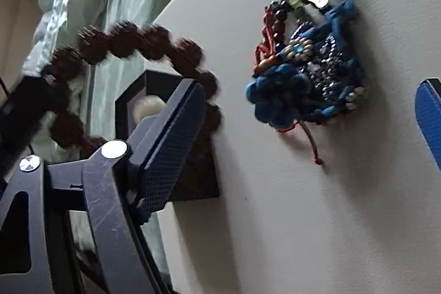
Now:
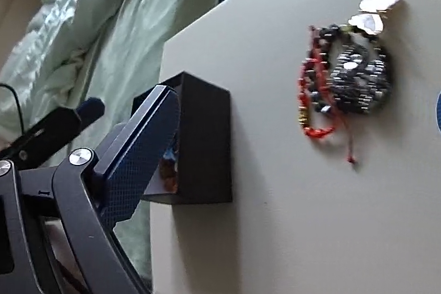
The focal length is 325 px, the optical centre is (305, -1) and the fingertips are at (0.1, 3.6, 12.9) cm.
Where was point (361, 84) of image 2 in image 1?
[319, 71]
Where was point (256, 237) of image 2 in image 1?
[245, 235]
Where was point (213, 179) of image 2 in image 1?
[199, 177]
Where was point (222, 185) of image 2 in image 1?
[208, 182]
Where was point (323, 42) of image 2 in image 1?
[275, 20]
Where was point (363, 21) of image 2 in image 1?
out of view
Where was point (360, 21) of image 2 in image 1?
out of view
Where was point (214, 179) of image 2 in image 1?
[200, 177]
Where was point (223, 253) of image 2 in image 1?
[221, 250]
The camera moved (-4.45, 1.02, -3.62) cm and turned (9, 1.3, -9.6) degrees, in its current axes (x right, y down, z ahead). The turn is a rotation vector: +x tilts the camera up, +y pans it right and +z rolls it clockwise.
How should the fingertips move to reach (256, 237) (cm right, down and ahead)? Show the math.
Same point in image 1: (245, 235)
Lens distortion: too large to triangulate
Depth by eye: about 20.4 cm
Right of the camera: about -3.9 cm
Down from the camera: about 18.9 cm
Offset = (right, down, depth) - fingertips = (-3.9, 18.9, 20.4) - (0.1, 3.6, 12.9) = (-4.0, 15.3, 7.5) cm
Between the fingers? no
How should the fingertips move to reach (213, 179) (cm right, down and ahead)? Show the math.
Same point in image 1: (199, 177)
Lens distortion: too large to triangulate
Depth by eye: about 23.6 cm
Right of the camera: about -7.7 cm
Down from the camera: about 15.3 cm
Offset = (right, down, depth) - fingertips = (-7.7, 15.3, 23.6) - (0.1, 3.6, 12.9) = (-7.8, 11.7, 10.7) cm
Between the fingers? no
